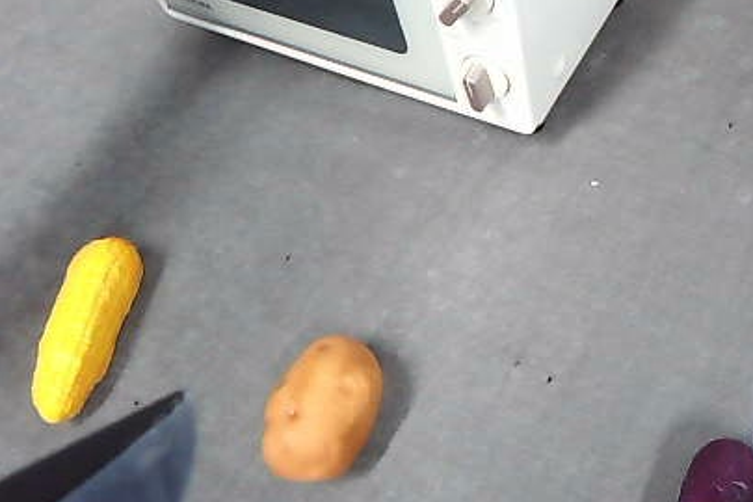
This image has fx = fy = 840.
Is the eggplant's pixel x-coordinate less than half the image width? no
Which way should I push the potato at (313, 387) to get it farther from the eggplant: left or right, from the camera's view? left
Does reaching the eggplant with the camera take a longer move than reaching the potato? no
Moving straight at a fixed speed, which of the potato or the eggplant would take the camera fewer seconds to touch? the eggplant
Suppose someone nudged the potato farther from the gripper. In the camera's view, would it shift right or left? left
